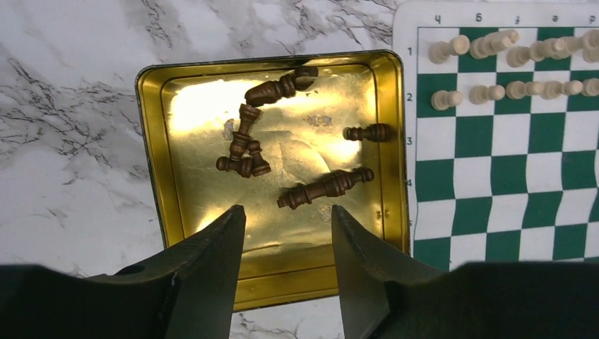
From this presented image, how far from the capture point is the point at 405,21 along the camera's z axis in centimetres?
24.9

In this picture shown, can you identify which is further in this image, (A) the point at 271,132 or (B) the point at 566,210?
(B) the point at 566,210

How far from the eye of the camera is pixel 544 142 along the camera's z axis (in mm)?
282

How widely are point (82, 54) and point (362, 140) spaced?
22.0 centimetres

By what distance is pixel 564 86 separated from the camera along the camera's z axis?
25.5 centimetres

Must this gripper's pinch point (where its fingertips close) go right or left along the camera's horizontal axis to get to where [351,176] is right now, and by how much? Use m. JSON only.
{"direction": "right", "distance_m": 0.047}

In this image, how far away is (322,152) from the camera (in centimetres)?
25.4

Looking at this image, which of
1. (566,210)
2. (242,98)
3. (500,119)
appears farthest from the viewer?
(566,210)

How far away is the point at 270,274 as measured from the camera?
26.3 centimetres

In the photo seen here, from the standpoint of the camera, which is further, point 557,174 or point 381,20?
point 557,174

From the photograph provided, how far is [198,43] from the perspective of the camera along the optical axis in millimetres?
232

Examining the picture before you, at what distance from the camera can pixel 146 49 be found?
228mm

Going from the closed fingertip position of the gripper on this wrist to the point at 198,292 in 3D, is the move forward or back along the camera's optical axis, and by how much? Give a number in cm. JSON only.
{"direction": "back", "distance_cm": 7.0}

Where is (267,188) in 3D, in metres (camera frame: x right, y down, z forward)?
(-0.029, 0.012, 0.253)

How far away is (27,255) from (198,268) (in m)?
0.25

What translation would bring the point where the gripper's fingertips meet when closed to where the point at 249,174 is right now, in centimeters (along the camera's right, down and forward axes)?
(-3.4, -1.8, 9.0)

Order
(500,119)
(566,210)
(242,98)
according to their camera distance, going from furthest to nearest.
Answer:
(566,210), (500,119), (242,98)

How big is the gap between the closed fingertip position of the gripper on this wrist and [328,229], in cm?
12.4

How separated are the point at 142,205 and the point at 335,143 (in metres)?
0.17

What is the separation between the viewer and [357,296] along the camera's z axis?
0.266ft

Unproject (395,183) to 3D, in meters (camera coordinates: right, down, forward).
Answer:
(0.072, 0.008, 0.234)

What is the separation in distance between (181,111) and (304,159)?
0.10 metres

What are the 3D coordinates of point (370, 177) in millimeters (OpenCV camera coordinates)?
(56, 4, 251)

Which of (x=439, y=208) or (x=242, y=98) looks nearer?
(x=242, y=98)

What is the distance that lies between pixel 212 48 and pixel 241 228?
0.528ft

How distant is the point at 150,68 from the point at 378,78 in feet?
0.55

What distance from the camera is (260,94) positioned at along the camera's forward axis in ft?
0.74
